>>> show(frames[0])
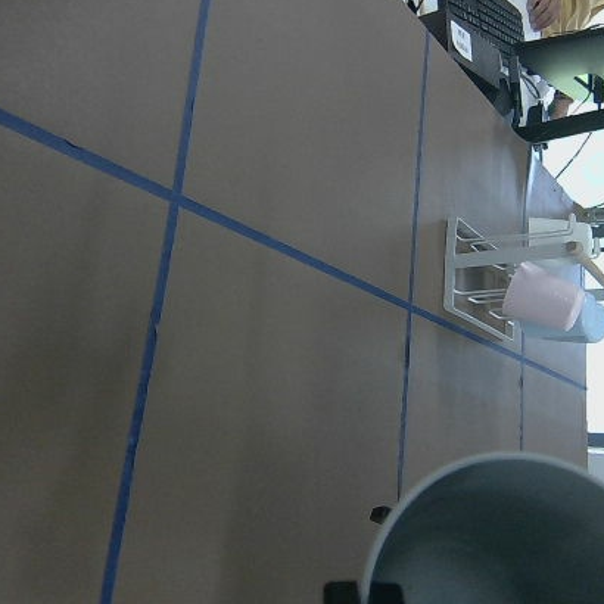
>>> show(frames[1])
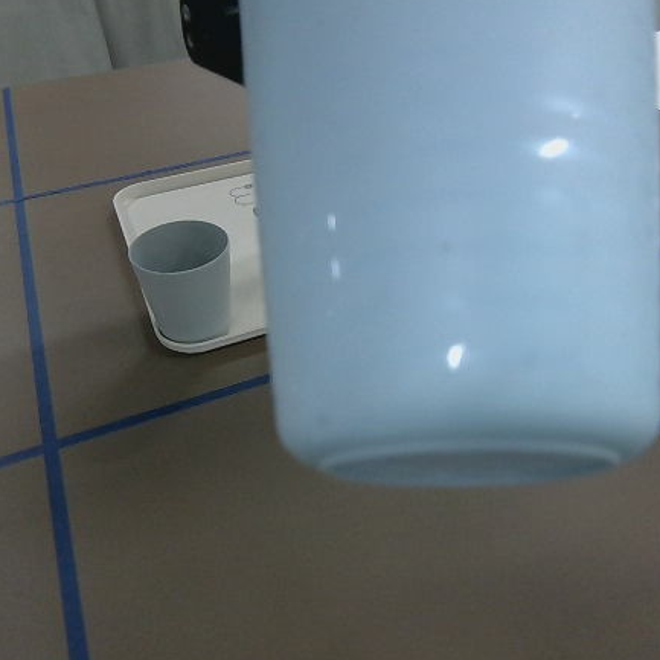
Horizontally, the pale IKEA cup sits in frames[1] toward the left.
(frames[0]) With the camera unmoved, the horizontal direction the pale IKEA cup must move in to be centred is left.
